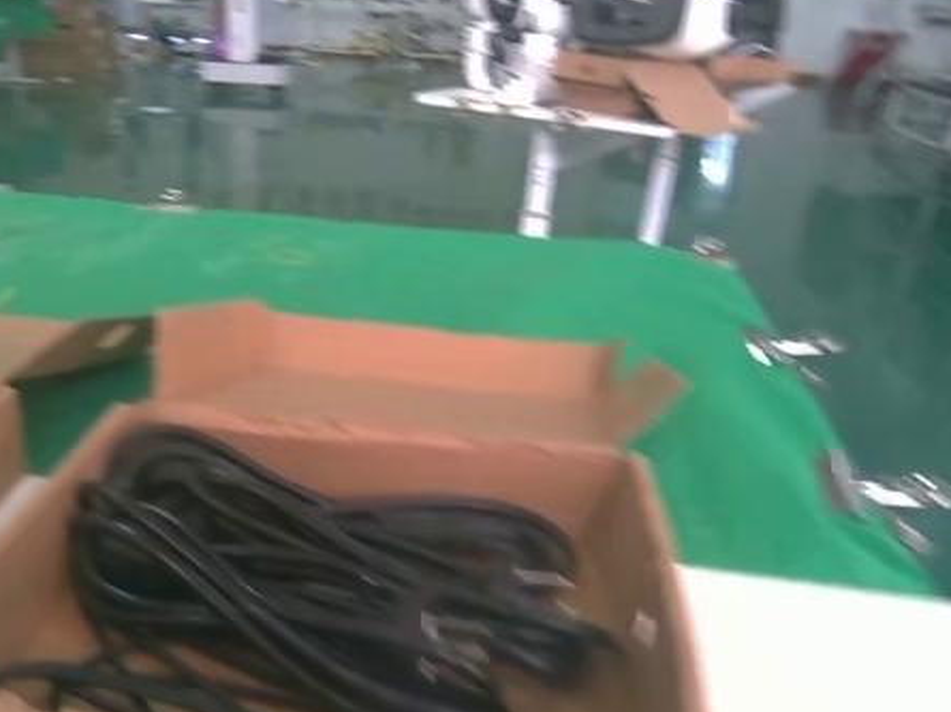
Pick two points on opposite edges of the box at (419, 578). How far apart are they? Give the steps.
True span: about 24.1 cm
Edges: (25, 511), (688, 624)
Apparent span = sqrt((688 - 25)^2 + (624 - 511)^2) = 673 px
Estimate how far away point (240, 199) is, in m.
3.275
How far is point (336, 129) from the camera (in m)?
4.385
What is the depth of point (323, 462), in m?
0.398
